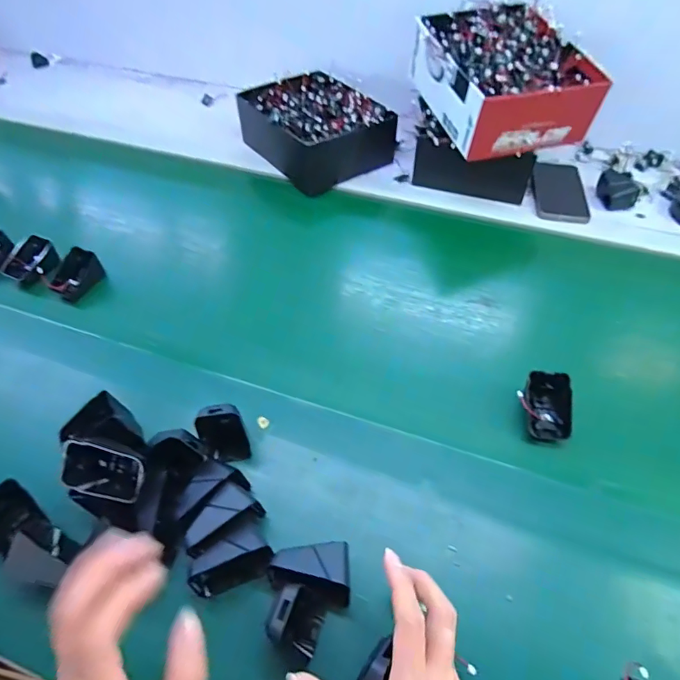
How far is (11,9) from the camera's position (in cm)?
121.8

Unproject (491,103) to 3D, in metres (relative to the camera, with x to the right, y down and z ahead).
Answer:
(0.192, -0.301, 0.581)

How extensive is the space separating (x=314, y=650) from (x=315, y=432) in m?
0.196

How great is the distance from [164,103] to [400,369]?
31.28 inches

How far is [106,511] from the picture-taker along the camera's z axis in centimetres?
40.3

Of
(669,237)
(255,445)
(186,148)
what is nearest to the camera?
(255,445)

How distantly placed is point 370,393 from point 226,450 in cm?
50.6

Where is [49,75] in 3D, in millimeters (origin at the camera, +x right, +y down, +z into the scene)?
(-689, -627, 1086)

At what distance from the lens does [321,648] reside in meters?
0.365

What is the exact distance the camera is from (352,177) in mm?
760

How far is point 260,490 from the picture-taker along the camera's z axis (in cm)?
44.0

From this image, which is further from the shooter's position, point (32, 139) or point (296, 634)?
point (32, 139)

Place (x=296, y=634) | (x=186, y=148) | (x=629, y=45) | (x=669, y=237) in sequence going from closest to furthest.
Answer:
(x=296, y=634) < (x=669, y=237) < (x=629, y=45) < (x=186, y=148)

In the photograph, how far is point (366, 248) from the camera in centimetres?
93.0

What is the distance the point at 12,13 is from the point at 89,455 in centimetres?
143.9

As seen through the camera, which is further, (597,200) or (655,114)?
(655,114)

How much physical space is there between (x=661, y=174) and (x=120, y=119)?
1.136 meters

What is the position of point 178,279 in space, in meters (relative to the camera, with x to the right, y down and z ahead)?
(-0.267, -0.100, 0.754)

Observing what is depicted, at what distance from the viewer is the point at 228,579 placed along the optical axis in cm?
39.5

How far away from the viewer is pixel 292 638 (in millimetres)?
373

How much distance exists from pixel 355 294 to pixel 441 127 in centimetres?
34.6

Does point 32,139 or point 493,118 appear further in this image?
point 32,139

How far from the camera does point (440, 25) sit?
2.252 feet
